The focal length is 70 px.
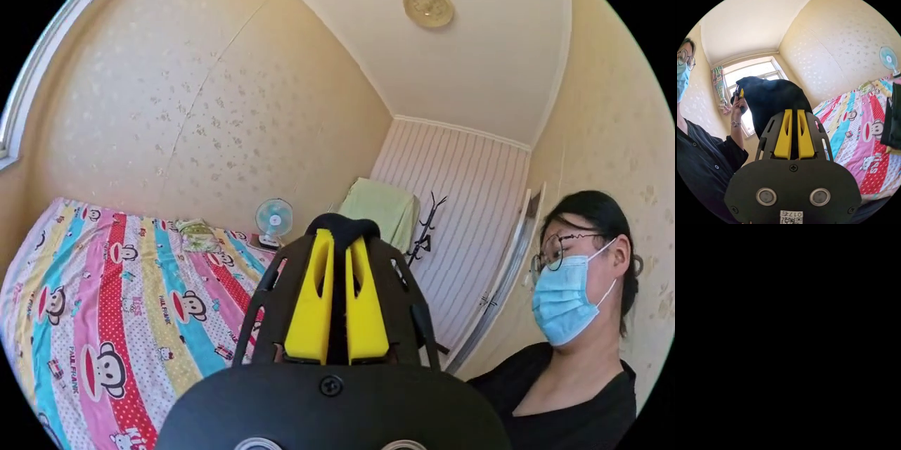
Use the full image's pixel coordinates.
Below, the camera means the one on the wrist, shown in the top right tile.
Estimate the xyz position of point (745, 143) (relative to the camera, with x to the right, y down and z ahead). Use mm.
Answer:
(-1035, 733, 1491)

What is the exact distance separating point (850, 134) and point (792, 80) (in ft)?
7.436

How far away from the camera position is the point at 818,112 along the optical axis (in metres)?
1.364

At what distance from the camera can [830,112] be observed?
38.66 inches

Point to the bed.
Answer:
(851, 130)

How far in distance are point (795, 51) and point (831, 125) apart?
2.290 metres

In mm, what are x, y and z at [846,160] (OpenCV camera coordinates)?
(309, 268, 270)

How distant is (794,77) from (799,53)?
0.816 meters

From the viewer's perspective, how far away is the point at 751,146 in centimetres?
151.2

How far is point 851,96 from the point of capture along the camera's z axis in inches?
40.02

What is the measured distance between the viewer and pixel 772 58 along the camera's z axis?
226.7cm

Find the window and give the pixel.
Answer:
(748,75)

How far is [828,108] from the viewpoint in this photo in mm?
1229

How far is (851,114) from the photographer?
611 millimetres

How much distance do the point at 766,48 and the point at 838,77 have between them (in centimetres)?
251.0

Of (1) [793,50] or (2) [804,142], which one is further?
(1) [793,50]

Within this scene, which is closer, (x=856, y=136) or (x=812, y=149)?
(x=812, y=149)

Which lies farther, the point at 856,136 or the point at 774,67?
the point at 774,67

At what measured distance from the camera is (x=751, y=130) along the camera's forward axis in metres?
1.726
